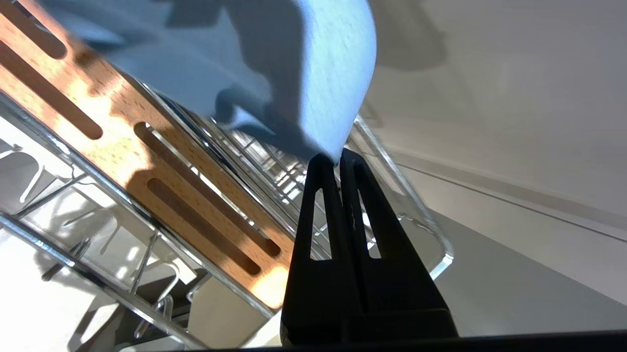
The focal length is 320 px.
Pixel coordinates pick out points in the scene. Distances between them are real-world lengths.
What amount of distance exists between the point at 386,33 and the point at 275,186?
0.195 meters

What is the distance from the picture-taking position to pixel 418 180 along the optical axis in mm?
491

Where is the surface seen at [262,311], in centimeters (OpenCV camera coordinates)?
(-3.0, 8.7, 20.0)

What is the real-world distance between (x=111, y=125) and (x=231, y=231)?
0.082m

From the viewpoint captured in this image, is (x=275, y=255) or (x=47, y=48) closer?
(x=47, y=48)

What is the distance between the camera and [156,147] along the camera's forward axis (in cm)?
16.4

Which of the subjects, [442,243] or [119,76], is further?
[442,243]

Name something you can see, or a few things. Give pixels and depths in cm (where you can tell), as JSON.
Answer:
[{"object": "wooden strip", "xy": [146, 156], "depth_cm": 16.3}, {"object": "light-blue bowl", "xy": [314, 73]}]

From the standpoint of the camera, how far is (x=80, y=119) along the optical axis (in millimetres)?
151

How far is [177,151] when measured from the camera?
16.7 centimetres

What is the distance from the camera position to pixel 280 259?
7.72 inches

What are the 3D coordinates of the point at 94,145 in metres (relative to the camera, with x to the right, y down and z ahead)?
(-0.106, -0.014, 0.155)

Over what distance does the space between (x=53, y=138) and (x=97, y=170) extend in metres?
0.023

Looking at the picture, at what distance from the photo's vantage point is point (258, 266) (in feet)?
0.632

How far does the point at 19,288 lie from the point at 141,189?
77.3 cm

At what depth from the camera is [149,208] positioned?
0.551 feet

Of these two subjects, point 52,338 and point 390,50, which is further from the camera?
point 52,338

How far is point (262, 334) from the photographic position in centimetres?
19.8
